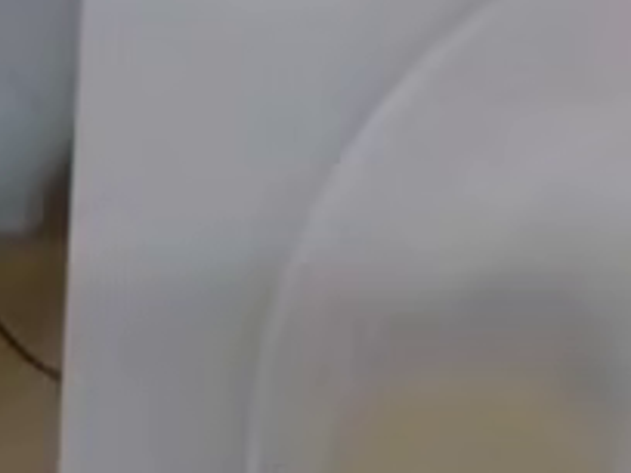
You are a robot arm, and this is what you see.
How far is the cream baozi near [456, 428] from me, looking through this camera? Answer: 29.7 cm
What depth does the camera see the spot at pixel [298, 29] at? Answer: 32.0 cm
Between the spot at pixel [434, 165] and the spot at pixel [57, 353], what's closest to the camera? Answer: The spot at pixel [434, 165]
